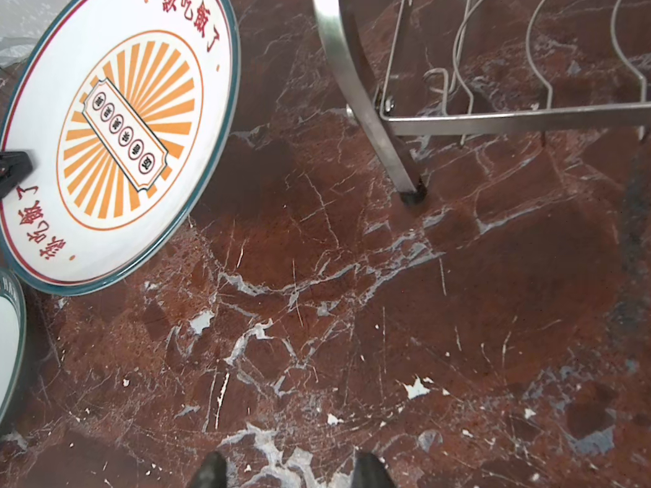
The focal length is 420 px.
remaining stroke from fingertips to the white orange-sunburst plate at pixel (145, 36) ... 23.1 centimetres
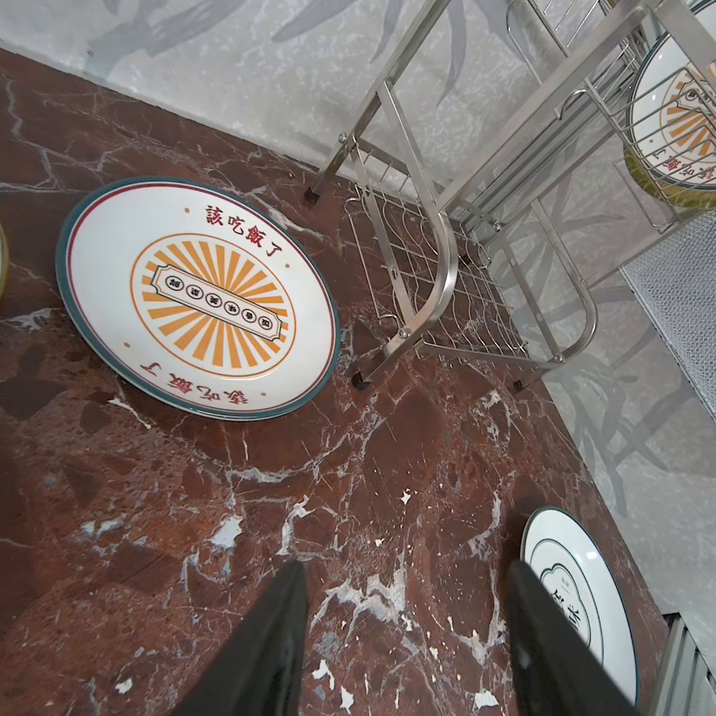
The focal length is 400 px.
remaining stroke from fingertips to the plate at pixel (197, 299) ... 23.6 centimetres
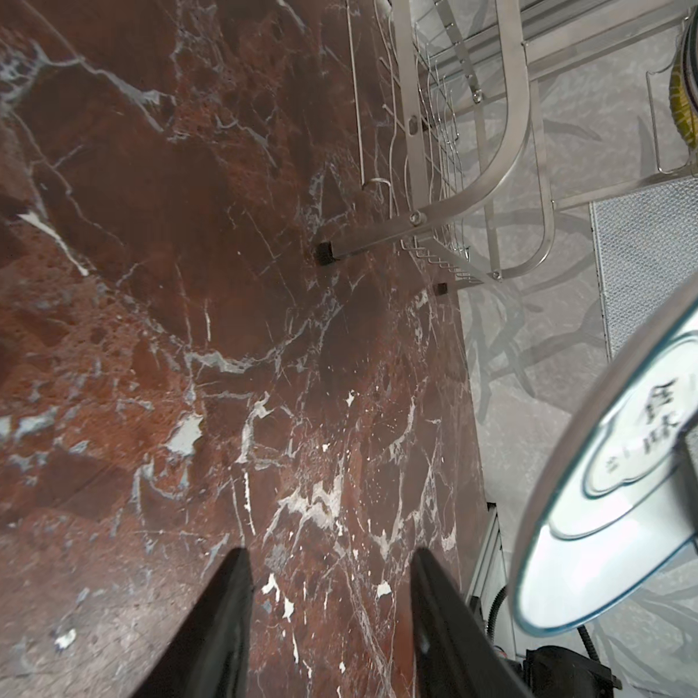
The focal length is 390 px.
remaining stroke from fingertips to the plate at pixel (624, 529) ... 7.9 centimetres
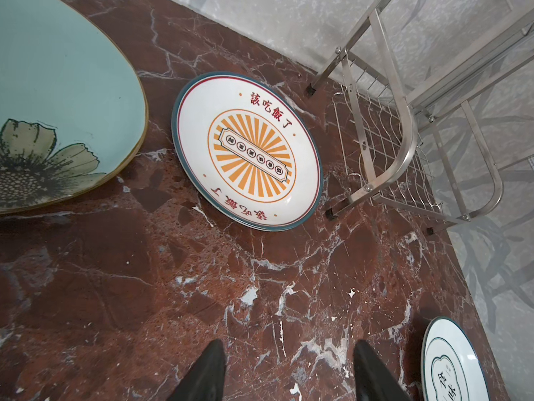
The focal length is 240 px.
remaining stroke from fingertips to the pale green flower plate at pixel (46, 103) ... 15.6 centimetres
